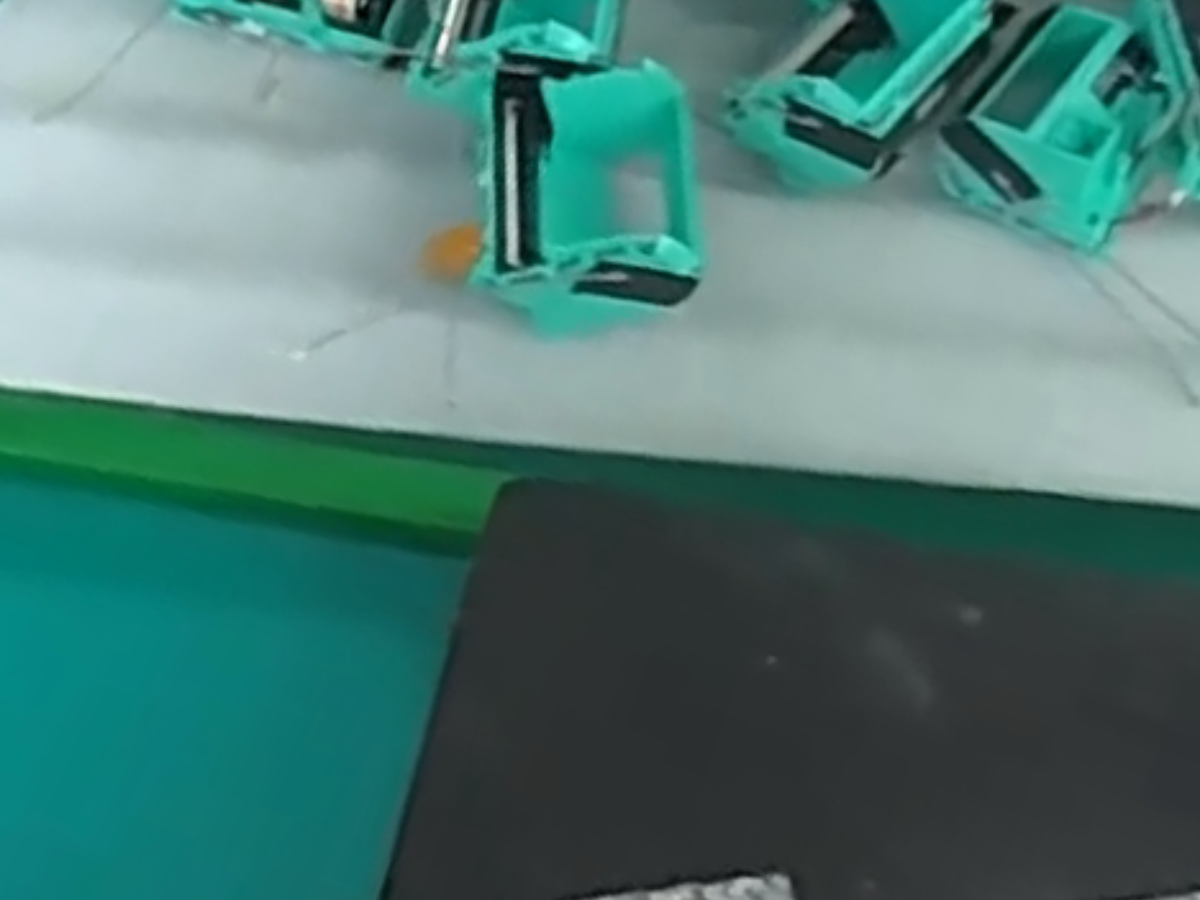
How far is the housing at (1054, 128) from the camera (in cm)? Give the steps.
Edge pixels: (1129, 21), (977, 211)
Real span ≈ 7.3 cm
Span in pixels = √((1129 - 977)² + (211 - 21)²) = 243 px
Focal length ≈ 1700 px
Distance = focal length · real span / span in pixels = 1700 · 7.3 / 243 = 51.1 cm
